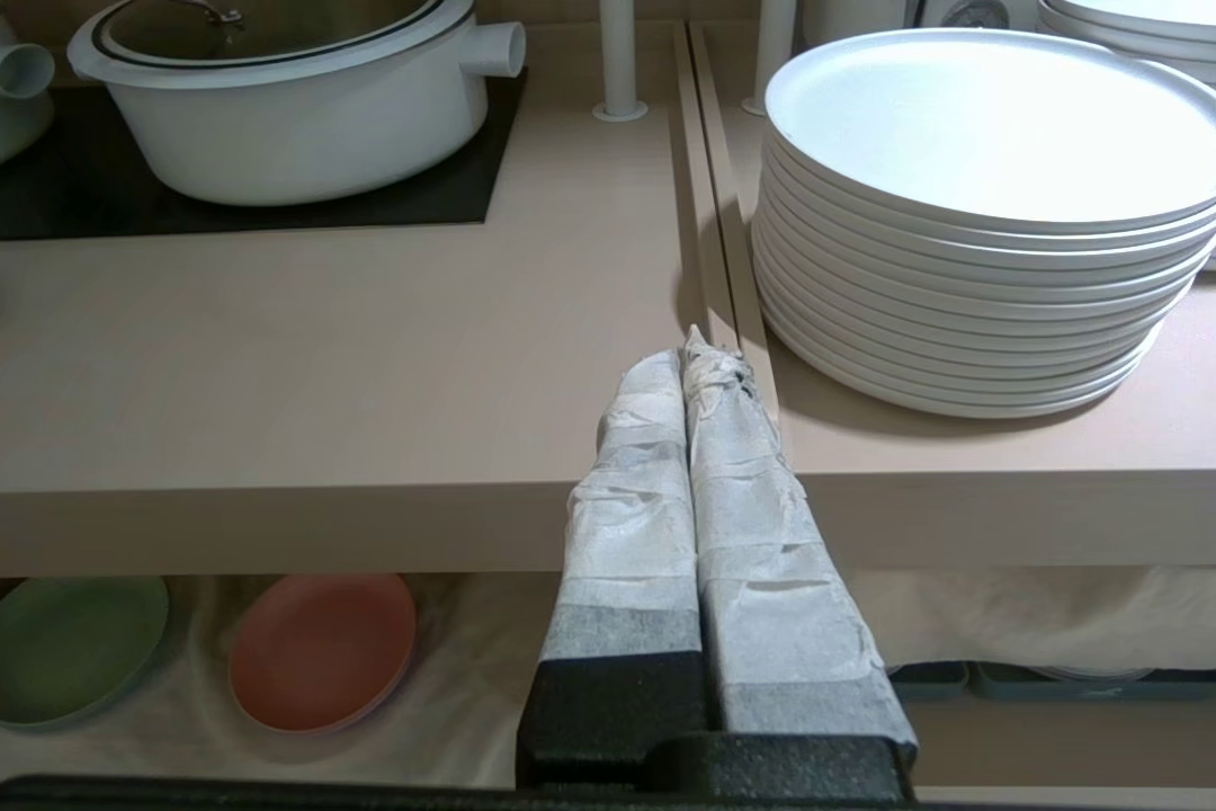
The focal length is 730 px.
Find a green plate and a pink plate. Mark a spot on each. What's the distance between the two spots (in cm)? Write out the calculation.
Green plate: at (66, 647), depth ≈ 77.4 cm
Pink plate: at (321, 647), depth ≈ 76.1 cm
Gap in the image plane ≈ 28.3 cm
Depth gap = 77.4 - 76.1 = 1.3 cm
Total distance = √(gap in the image plane² + depth gap²) = √(28.3² + 1.3²) = 28.3 cm
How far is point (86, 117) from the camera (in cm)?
74.0
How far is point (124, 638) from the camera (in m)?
0.776
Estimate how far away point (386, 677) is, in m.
0.725
